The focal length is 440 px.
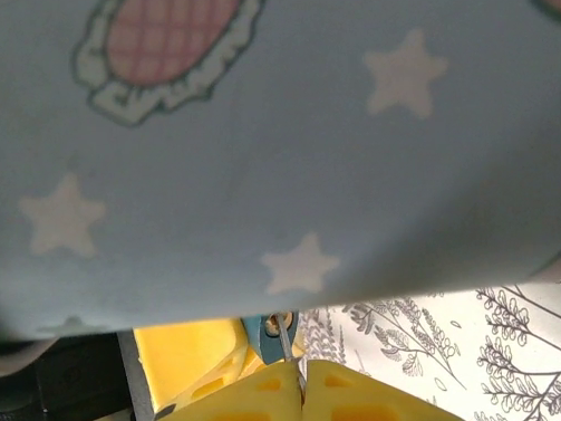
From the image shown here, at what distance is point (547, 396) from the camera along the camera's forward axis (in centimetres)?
9.9

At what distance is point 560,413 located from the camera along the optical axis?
0.312 feet

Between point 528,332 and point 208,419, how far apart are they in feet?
0.257

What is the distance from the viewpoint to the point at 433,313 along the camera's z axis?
0.142 metres

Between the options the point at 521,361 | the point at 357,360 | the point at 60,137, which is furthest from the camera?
the point at 357,360

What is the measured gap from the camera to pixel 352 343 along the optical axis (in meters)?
0.220

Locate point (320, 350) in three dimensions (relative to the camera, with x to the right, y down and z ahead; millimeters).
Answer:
(26, 90, 280)

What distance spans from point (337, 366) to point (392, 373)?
107 mm

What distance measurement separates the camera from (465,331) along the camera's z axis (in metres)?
0.126

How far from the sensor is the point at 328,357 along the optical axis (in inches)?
10.48

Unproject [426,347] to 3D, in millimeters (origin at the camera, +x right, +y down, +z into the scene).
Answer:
(51, 48, 149)

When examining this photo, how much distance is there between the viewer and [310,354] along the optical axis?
0.308 meters

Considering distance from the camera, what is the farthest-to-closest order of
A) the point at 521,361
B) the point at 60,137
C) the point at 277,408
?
1. the point at 521,361
2. the point at 277,408
3. the point at 60,137

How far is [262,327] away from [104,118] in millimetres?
74

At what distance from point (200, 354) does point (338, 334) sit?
14.0cm

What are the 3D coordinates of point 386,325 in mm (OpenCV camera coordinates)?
(44, 48, 179)

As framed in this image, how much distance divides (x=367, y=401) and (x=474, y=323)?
2.53 inches

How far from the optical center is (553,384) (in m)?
0.096

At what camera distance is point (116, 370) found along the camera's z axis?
0.165 meters

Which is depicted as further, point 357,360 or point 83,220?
point 357,360

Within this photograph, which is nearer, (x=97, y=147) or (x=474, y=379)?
(x=97, y=147)

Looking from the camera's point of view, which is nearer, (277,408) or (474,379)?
(277,408)

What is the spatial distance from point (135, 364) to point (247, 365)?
37 millimetres
